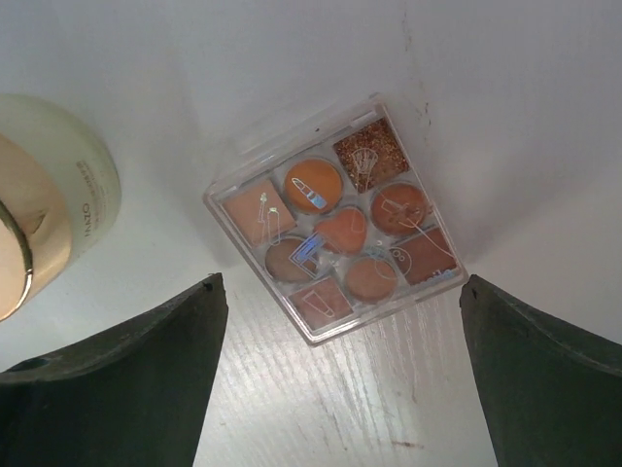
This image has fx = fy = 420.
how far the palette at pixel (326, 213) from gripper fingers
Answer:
Approximately 1.0 inches.
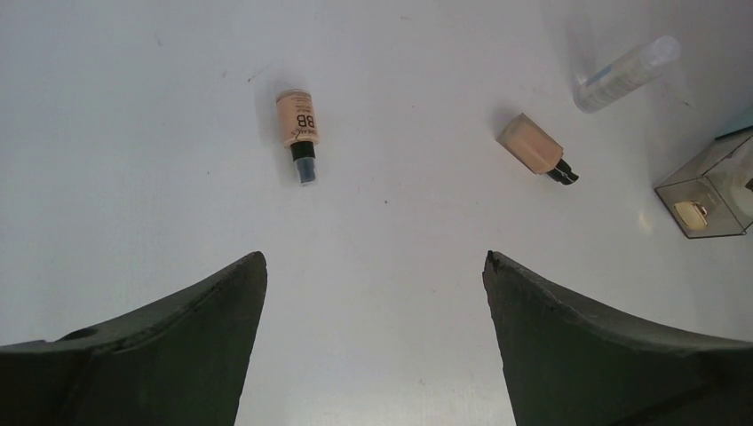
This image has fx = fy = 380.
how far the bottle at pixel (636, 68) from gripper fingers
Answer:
Approximately 16.4 inches.
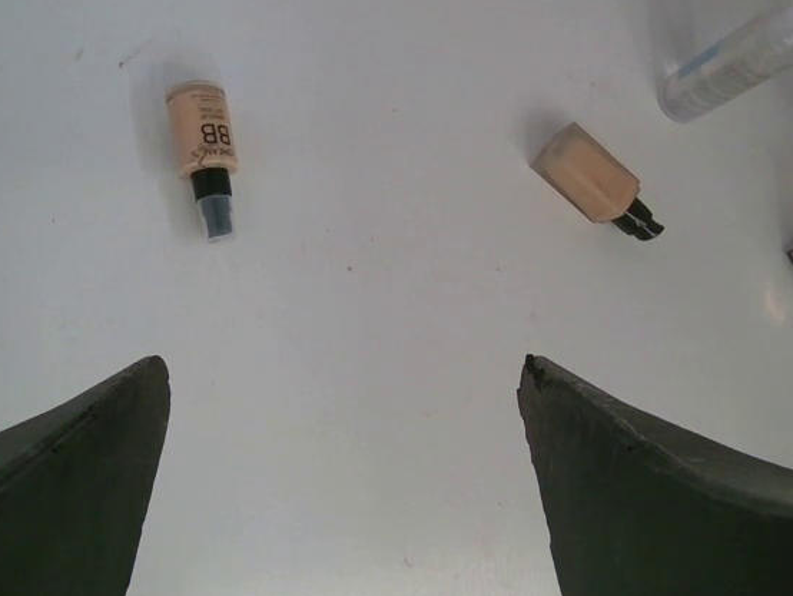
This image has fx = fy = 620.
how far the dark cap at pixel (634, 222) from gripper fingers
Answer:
Approximately 14.1 inches.
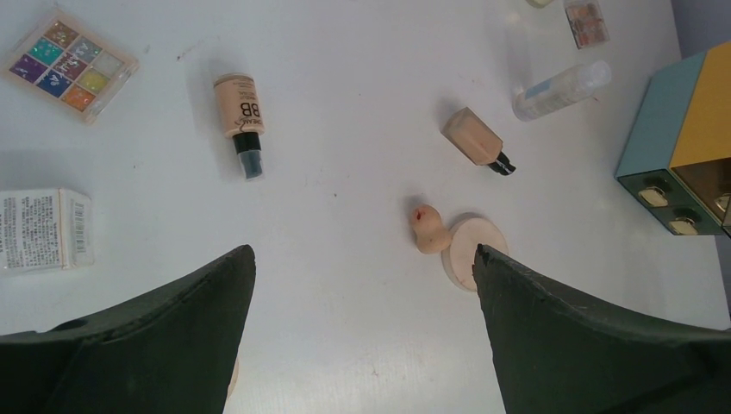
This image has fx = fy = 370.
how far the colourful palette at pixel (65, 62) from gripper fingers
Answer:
Approximately 12.9 inches.
